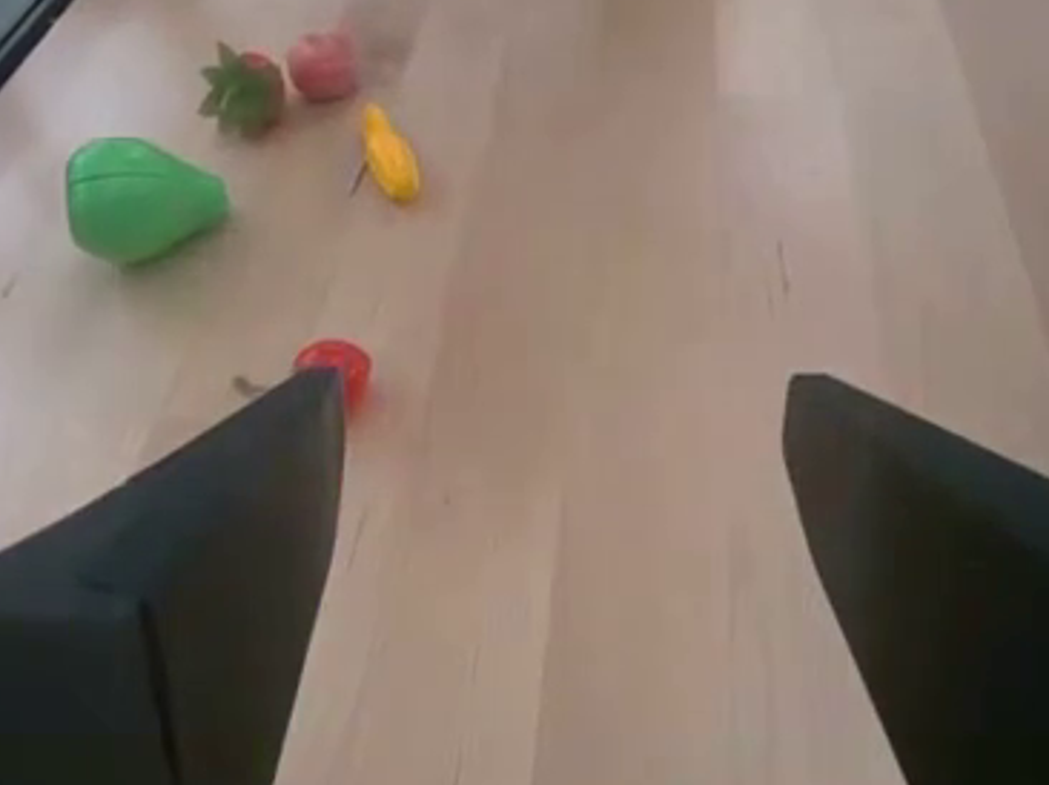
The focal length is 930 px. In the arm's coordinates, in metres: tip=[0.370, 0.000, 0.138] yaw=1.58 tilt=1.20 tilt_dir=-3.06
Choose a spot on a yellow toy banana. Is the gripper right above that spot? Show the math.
Yellow toy banana: at (388, 153)
Spot straight below the gripper: below the picture
Gap right in the picture ~ -0.069 m
Gap up in the picture ~ 0.246 m
Picture right, in the arm's axes = (cos(yaw), sin(yaw)) = (cos(1.58), sin(1.58)) = (-0.009, 1.000)
Picture up, in the arm's axes = (-sin(yaw), cos(yaw)) = (-1.000, -0.009)
Move = gap right * picture right + gap up * picture up = -0.069 * (-0.009, 1.000) + 0.246 * (-1.000, -0.009) = (-0.245, -0.071) m
Target = tip + move = (0.370, 0.000) + (-0.245, -0.071) = (0.125, -0.071) m
Length of the move = sqrt((-0.245)**2 + (-0.071)**2) = 0.255 m
Lined up (within 0.02 m)? 0.255 >= 0.02, so no
